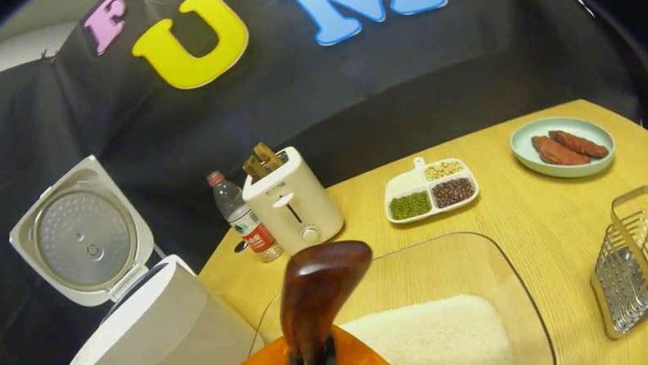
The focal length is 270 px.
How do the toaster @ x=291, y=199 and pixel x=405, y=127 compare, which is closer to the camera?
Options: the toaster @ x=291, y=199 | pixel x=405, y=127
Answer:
the toaster @ x=291, y=199
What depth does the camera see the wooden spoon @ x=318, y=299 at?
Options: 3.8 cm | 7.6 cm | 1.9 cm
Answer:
7.6 cm
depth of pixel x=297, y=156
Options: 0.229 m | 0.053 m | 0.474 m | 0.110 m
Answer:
0.474 m
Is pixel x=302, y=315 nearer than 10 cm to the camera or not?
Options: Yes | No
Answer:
Yes
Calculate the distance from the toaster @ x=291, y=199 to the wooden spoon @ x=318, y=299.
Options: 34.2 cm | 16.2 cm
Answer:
34.2 cm
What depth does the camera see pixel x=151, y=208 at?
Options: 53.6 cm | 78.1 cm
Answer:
78.1 cm
